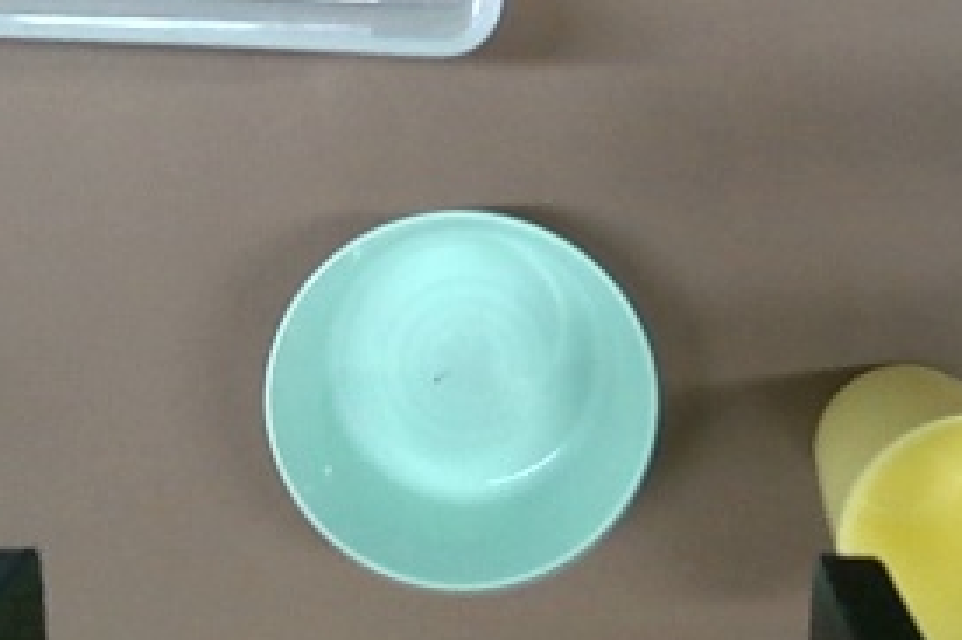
Query: how wide is the bowl, more than 0.3 metres?
Result: No
